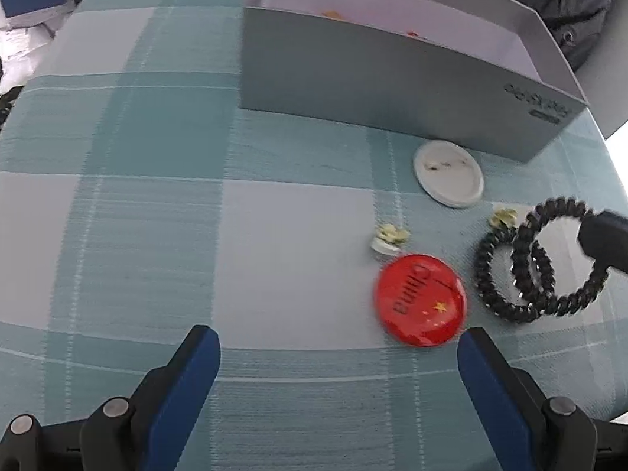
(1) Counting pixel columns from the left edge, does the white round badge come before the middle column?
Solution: no
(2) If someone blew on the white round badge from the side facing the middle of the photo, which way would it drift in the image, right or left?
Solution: right
